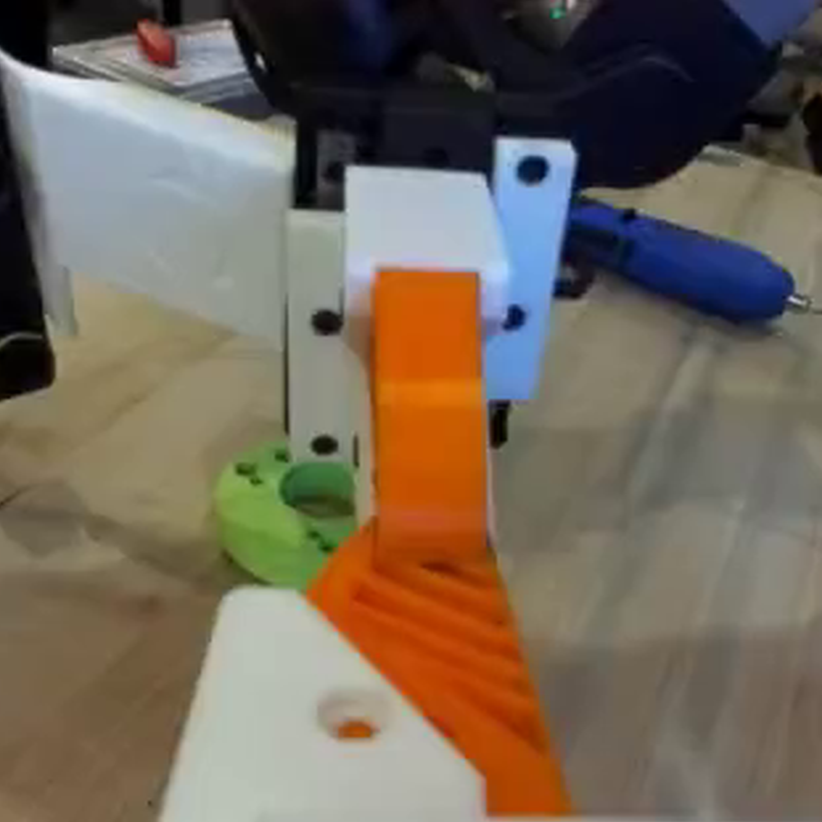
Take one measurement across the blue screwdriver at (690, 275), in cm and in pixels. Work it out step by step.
Physical size ≈ 4.7 cm
Opposite edges: (682, 303), (705, 232)
Size in the image = sqrt((705 - 682)^2 + (303 - 232)^2) = 75 px
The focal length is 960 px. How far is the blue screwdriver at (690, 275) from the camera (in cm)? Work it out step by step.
Distance = focal length * physical size / size in the image = 960 * 4.7 / 75 = 60.2 cm
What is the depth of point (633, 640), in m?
0.39
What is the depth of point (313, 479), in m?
0.42
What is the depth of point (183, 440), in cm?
45.0
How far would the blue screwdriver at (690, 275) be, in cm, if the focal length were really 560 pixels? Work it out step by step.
Distance = focal length * physical size / size in the image = 560 * 4.7 / 75 = 35.1 cm
